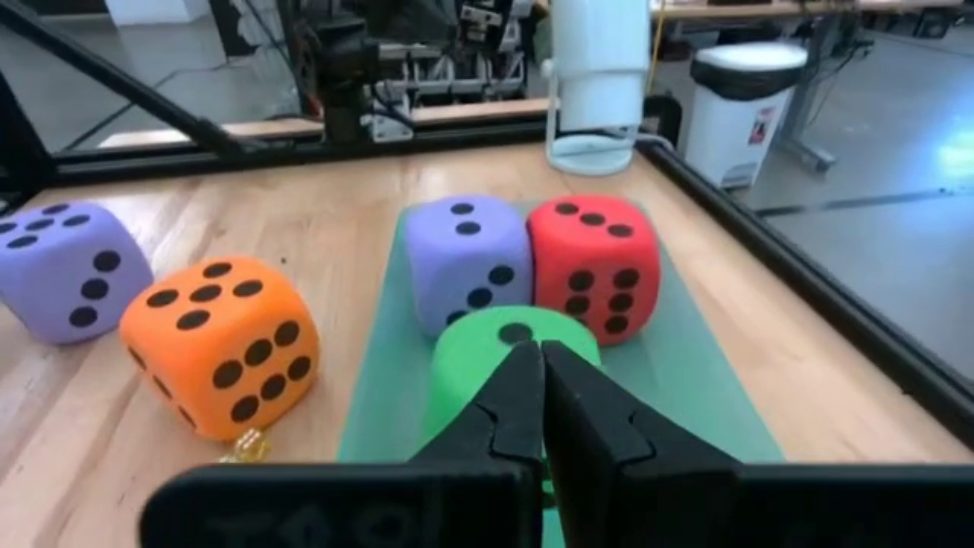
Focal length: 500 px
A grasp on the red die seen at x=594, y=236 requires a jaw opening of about 78 millimeters.
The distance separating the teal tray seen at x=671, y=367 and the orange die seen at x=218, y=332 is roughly 273 millimeters.
